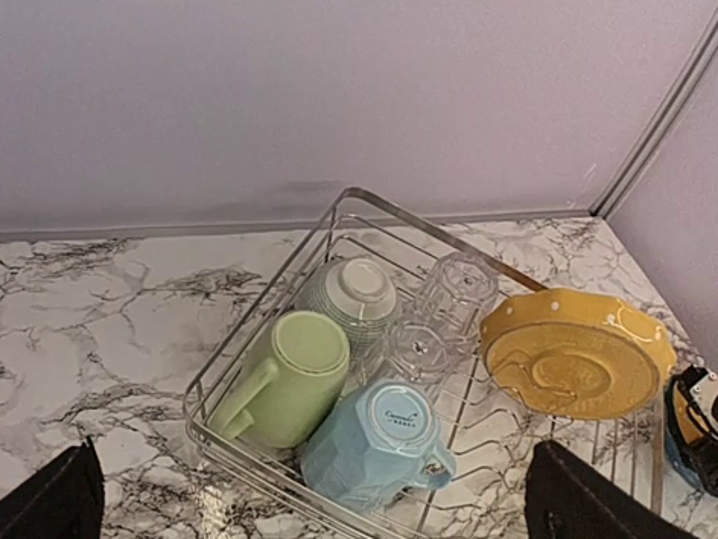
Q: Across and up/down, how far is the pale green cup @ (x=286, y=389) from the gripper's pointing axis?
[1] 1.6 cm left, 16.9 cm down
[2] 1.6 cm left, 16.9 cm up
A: 1
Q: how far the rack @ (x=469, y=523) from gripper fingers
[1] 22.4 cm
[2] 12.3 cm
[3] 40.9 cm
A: 3
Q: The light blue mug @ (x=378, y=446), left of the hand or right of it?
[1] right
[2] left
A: 1
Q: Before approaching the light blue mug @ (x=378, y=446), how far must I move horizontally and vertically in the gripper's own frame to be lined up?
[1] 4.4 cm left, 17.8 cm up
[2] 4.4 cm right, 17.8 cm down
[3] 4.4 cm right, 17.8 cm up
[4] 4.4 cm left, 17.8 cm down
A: 2
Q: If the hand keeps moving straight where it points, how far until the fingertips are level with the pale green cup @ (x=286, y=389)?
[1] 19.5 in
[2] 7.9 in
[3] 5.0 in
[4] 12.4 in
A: 2
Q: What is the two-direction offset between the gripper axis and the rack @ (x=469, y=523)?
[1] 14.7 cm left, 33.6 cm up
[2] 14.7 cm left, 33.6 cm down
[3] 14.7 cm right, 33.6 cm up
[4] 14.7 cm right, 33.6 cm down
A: 4
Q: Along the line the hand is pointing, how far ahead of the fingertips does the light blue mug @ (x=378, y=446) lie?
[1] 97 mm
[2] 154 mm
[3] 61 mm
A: 2
